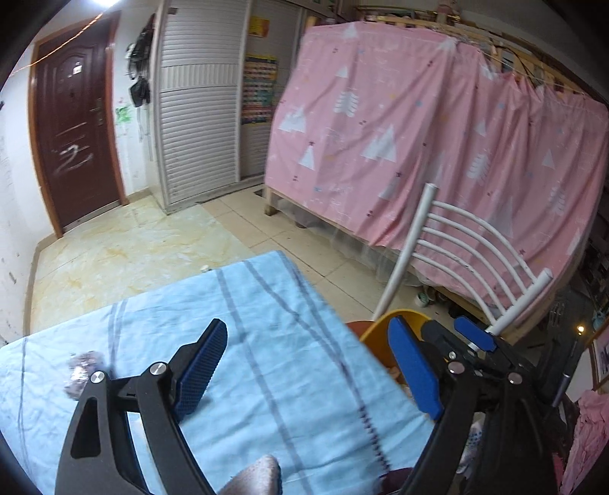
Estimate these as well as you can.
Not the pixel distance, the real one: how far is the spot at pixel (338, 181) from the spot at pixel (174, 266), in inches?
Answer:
44.5 inches
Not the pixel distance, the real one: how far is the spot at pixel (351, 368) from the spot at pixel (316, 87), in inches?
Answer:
59.5 inches
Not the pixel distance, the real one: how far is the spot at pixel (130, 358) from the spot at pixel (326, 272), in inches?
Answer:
50.6 inches
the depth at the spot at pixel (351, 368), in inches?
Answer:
8.9 inches
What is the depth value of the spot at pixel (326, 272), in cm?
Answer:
143.1 centimeters
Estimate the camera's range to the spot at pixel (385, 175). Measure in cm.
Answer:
112.1 centimeters
